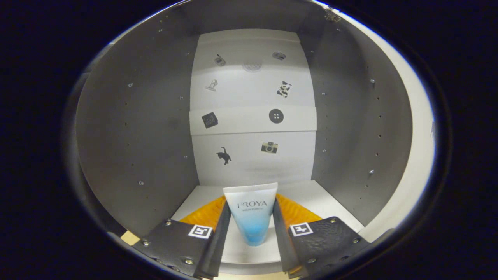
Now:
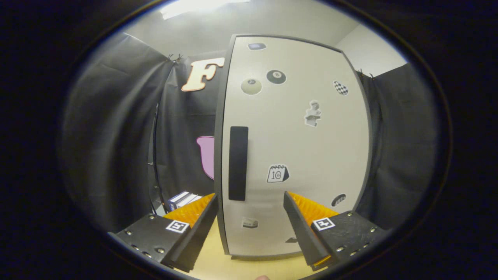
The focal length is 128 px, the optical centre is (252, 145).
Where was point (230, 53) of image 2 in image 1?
out of view
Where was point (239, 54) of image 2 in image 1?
out of view
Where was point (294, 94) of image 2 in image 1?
out of view
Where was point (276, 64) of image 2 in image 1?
out of view
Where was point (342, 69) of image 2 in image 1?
out of view
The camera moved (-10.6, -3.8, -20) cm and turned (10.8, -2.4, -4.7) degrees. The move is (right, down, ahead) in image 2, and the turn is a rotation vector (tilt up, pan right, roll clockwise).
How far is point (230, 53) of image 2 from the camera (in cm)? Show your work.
In image 1: out of view, so can't triangulate
Estimated depth ≈ 23.0 cm
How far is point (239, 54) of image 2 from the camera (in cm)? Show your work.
In image 1: out of view, so can't triangulate
Estimated depth ≈ 23.0 cm
